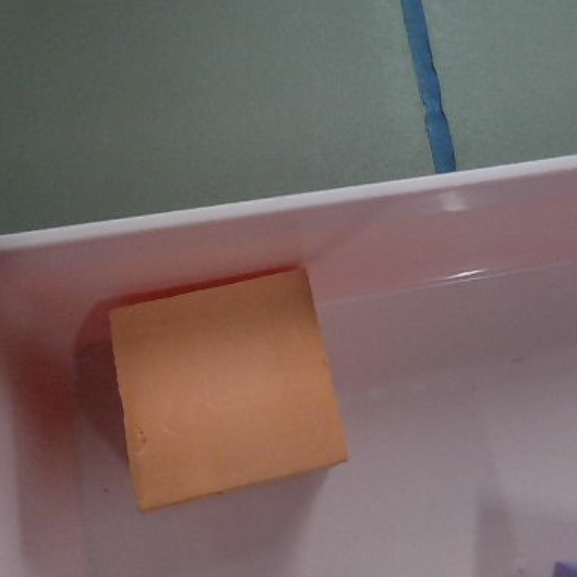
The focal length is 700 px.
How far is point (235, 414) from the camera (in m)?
0.205
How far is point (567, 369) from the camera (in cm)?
28.0
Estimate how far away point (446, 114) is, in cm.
31.2
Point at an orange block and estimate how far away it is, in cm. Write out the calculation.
Pixel: (230, 407)
Endpoints: (125, 410), (328, 366)
Apparent size = √((328 - 125)² + (410 - 366)²) = 208 px
True size ≈ 6.1 cm
Depth = focal length × true size / apparent size = 700 × 6.1 / 208 = 20.5 cm
